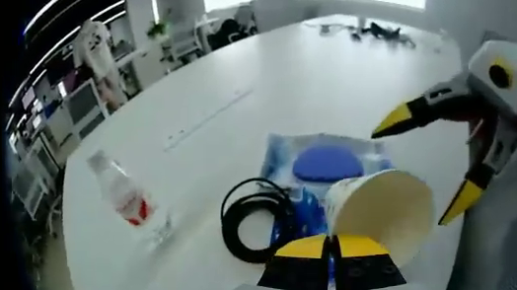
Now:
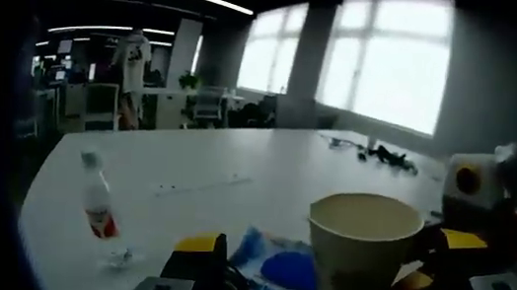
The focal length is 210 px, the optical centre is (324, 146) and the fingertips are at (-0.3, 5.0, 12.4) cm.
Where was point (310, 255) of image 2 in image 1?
[335, 144]
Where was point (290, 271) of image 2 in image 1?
[323, 164]
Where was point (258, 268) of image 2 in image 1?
[289, 173]
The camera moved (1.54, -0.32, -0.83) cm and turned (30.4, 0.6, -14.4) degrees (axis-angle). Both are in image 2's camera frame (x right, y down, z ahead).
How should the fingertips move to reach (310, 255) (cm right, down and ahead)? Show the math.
Match in image 1: (335, 144)
Lens distortion: too large to triangulate
Depth by eye ≈ 32.2 cm
Right of the camera ≈ -2.5 cm
Down from the camera ≈ 18.7 cm
Offset = (right, down, depth) - fingertips = (-2.5, 18.7, 32.2) - (-0.3, 5.0, 12.4) = (-2.2, 13.7, 19.8) cm
Between the fingers? no
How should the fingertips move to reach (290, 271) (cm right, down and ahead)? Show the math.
Match in image 1: (323, 164)
Lens distortion: too large to triangulate
Depth by eye ≈ 27.8 cm
Right of the camera ≈ -5.3 cm
Down from the camera ≈ 19.3 cm
Offset = (right, down, depth) - fingertips = (-5.3, 19.3, 27.8) - (-0.3, 5.0, 12.4) = (-5.0, 14.3, 15.4) cm
Between the fingers? no
